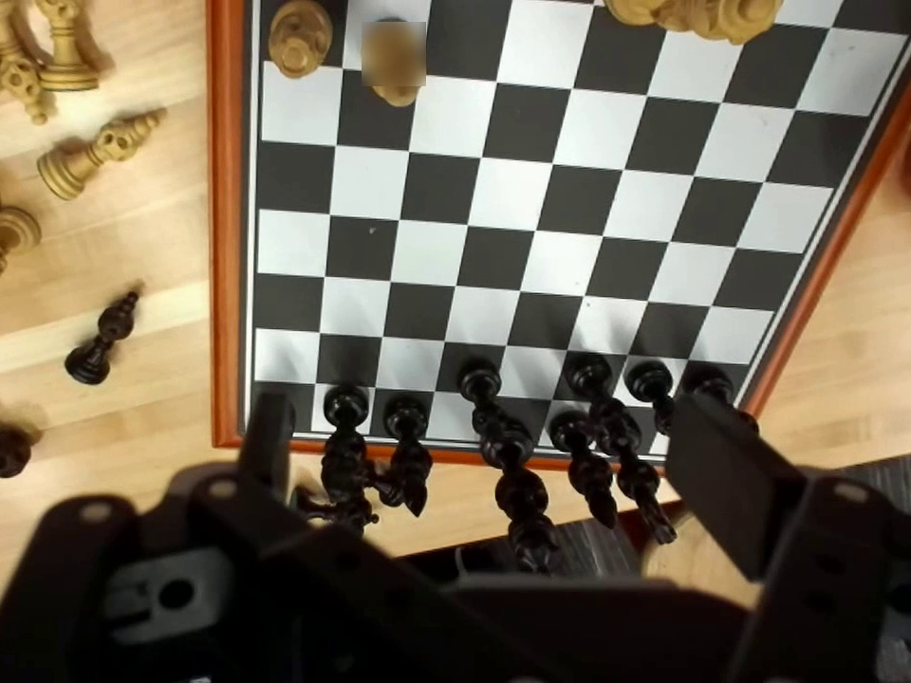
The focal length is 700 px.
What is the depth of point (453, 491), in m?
0.522
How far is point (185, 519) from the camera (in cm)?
11.1
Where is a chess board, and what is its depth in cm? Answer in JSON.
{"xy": [600, 205], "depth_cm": 39.1}
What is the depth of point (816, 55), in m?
0.350
